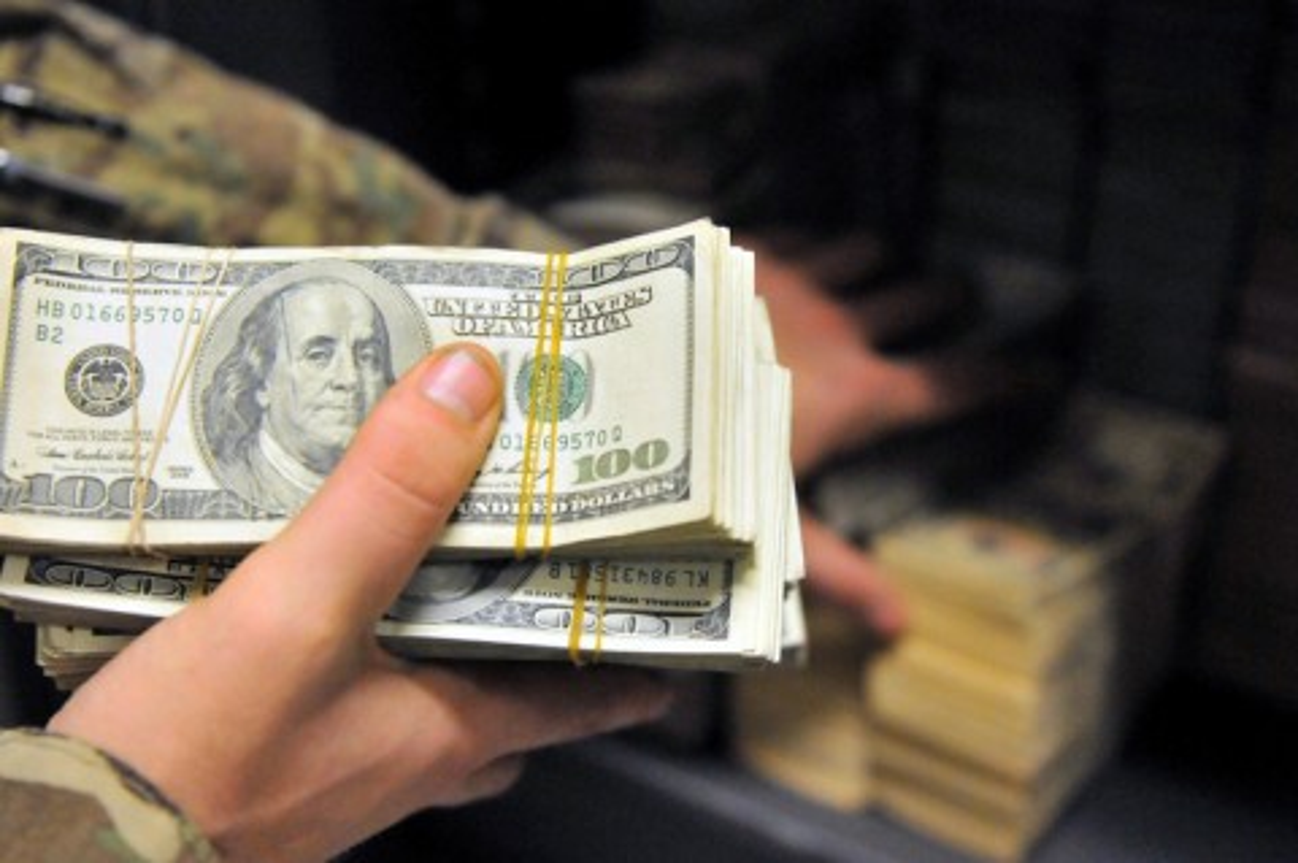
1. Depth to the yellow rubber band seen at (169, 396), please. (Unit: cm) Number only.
49.4
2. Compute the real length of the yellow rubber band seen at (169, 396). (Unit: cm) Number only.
6.8
